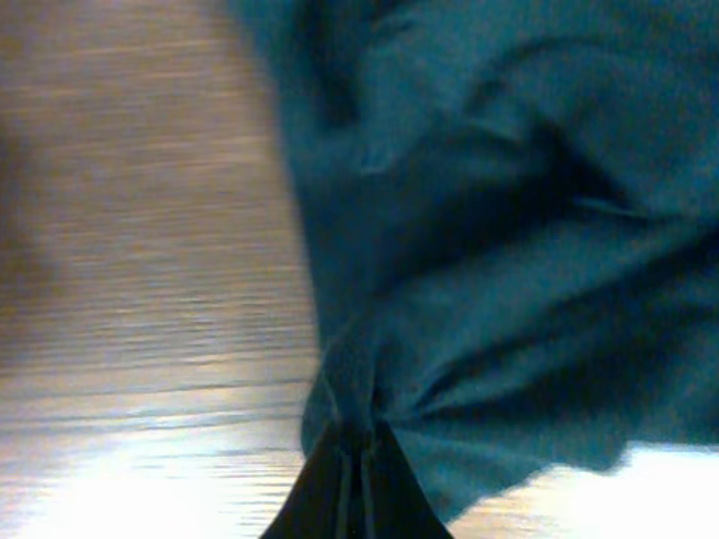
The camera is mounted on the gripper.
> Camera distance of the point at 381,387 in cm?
14.4
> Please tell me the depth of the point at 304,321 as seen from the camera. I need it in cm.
14.6
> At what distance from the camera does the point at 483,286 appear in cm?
14.1
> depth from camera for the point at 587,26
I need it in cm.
13.5
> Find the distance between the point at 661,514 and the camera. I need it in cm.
13.7
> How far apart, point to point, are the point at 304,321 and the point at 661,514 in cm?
11.7
